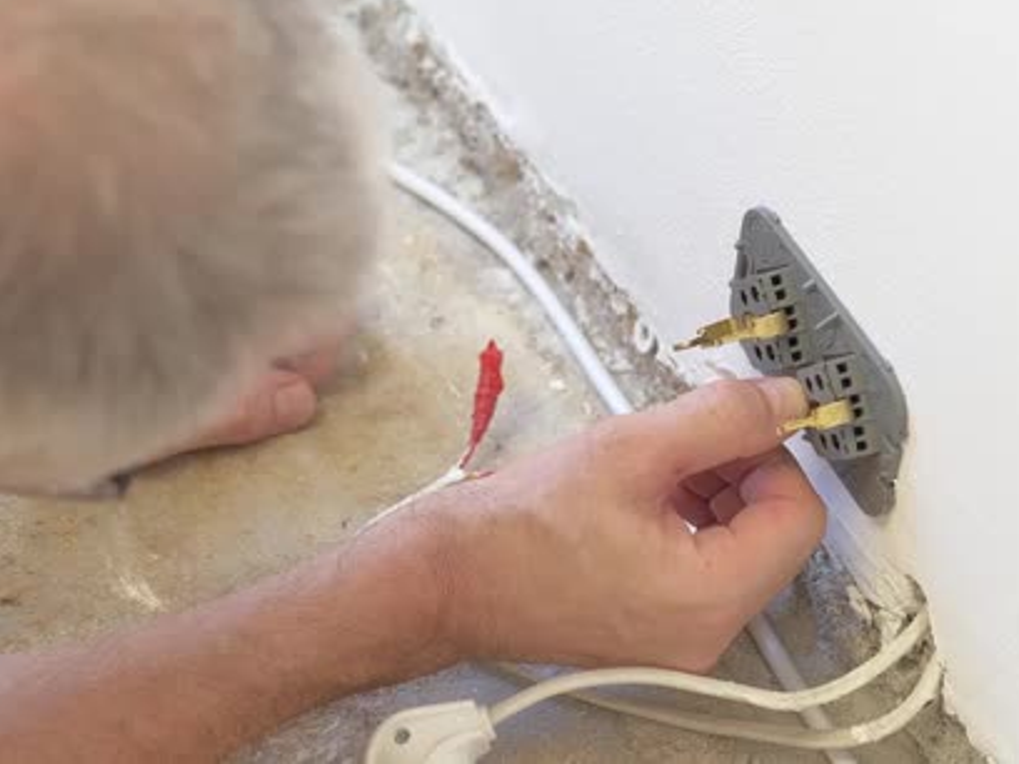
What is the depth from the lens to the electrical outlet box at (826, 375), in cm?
76.2
